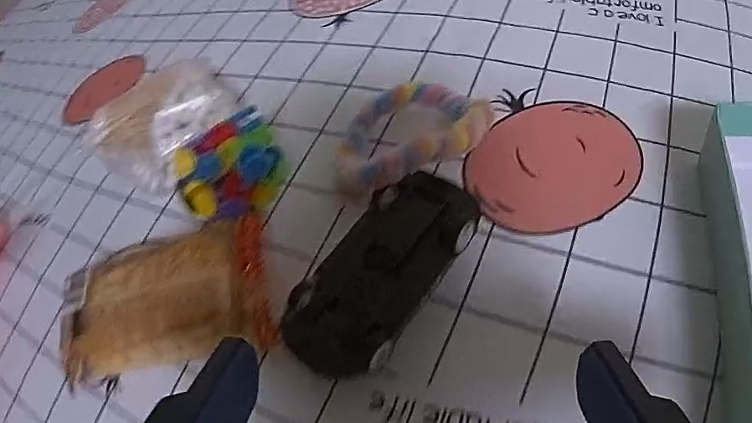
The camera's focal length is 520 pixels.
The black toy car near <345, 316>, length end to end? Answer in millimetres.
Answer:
73
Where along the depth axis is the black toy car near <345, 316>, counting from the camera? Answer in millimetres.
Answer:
151
